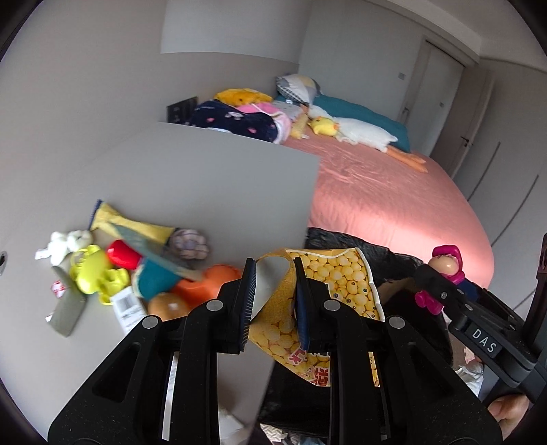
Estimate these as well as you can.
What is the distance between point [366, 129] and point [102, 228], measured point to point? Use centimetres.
171.7cm
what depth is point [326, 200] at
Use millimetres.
904mm
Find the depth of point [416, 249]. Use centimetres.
89.4cm
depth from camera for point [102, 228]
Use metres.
0.210m
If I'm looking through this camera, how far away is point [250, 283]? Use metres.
0.096m
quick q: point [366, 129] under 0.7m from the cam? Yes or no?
No
